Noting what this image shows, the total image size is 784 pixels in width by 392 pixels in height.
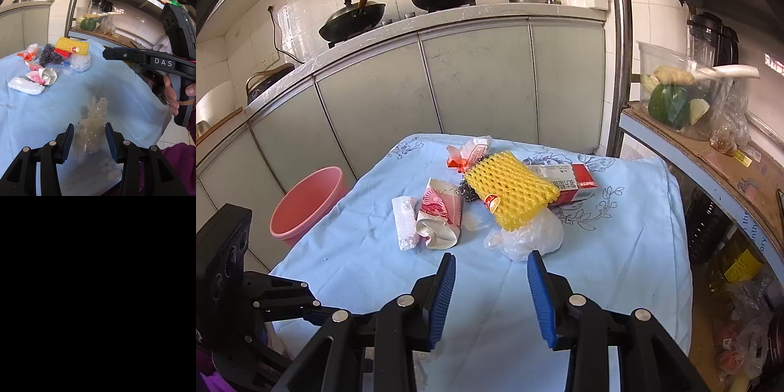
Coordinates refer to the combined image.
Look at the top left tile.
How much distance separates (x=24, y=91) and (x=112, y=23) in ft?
2.20

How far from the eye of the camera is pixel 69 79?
21.7 centimetres

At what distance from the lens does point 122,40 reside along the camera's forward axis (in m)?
0.50

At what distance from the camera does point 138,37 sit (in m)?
0.69

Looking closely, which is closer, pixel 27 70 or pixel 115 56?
pixel 115 56

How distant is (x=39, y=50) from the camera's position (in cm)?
24.9

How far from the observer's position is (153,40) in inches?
25.96

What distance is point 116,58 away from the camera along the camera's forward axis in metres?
0.13

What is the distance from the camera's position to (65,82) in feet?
0.68

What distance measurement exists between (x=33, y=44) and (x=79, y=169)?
0.35 meters

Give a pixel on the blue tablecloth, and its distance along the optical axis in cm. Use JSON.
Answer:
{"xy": [30, 117], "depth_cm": 13.2}

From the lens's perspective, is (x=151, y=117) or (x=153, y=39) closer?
(x=151, y=117)

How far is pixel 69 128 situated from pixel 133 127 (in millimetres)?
137

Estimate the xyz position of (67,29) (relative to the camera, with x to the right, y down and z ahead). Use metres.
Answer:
(-0.171, -0.422, 0.430)

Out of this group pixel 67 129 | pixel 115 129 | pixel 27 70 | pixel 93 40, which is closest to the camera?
pixel 67 129

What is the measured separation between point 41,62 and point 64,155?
233mm

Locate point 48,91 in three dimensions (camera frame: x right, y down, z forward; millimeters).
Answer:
(-104, -16, 178)

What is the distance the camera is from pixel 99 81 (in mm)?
240

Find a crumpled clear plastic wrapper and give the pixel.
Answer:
(92, 128)
